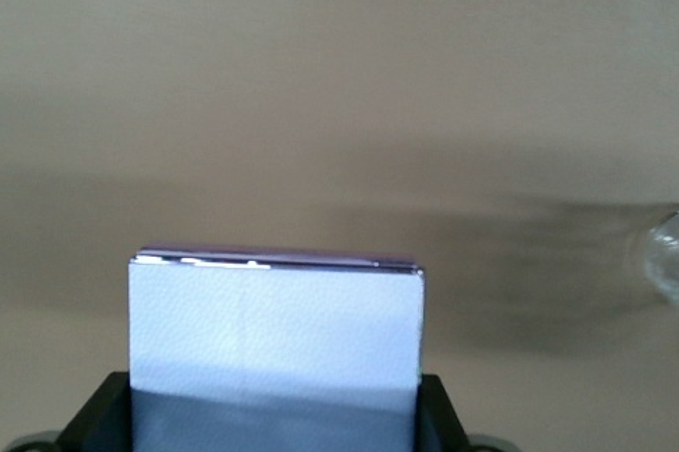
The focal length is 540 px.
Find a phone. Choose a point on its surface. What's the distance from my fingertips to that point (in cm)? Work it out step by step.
Where the fingertips would meet: at (279, 394), depth ≈ 16.4 cm
Phone: at (275, 359), depth ≈ 13.2 cm
Ahead = object depth - fingertip depth = 13.2 - 16.4 = -3.2 cm
Right of the fingertips ≈ 0.1 cm
Down from the fingertips ≈ -2.0 cm
Straight-line distance = √(ahead² + right² + down²) = √((-3.2)² + 0.1² + (-2.0)²) = 3.8 cm
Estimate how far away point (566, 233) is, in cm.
33.1
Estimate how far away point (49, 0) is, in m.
0.308
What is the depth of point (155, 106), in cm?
32.1
